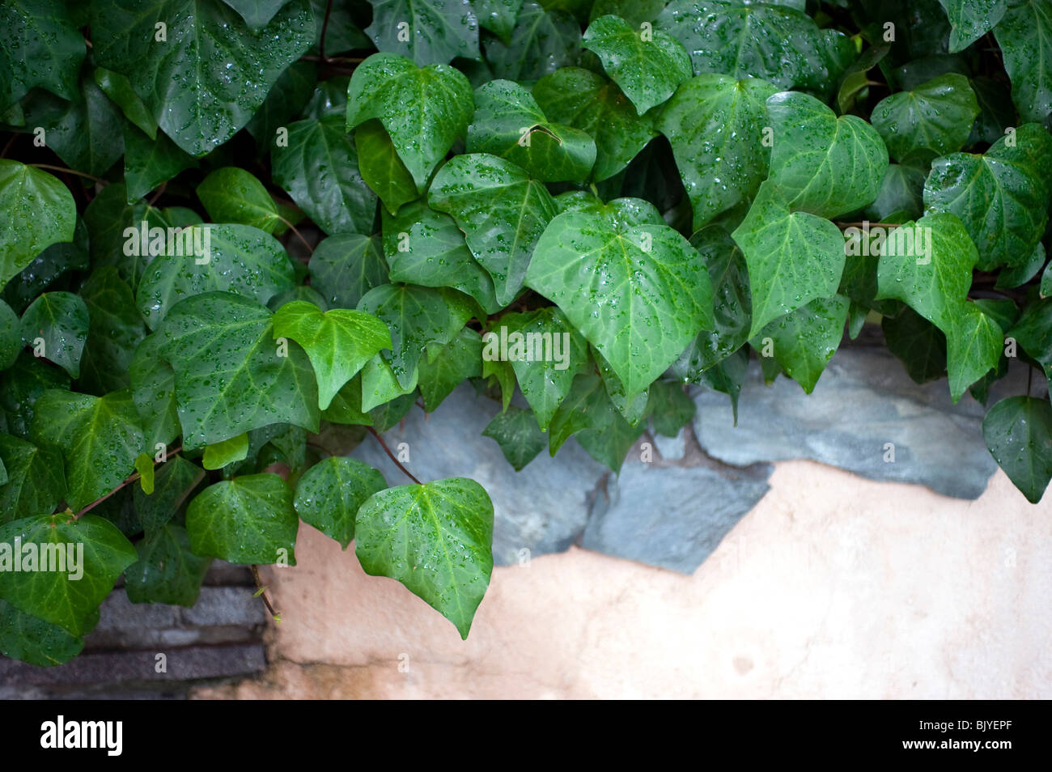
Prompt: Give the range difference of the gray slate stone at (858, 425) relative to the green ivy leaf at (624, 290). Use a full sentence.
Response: The additional distance from the camera to the gray slate stone at (858, 425), beyond the green ivy leaf at (624, 290), is 173 mm.

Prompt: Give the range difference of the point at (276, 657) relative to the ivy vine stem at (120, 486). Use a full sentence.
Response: The additional distance from the camera to the point at (276, 657), beyond the ivy vine stem at (120, 486), is 127 mm.

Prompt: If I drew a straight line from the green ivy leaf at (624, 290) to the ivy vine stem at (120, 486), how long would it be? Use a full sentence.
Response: The ivy vine stem at (120, 486) lies at a distance from the green ivy leaf at (624, 290) of about 350 mm.

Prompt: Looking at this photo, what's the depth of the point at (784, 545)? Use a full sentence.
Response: The range from the camera to the point at (784, 545) is 904 mm.

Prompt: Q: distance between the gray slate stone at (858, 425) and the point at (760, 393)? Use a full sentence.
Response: The real-world distance between the gray slate stone at (858, 425) and the point at (760, 393) is approximately 75 mm.

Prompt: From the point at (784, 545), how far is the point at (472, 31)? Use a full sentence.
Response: The point at (472, 31) lies at a distance from the point at (784, 545) of about 422 mm.

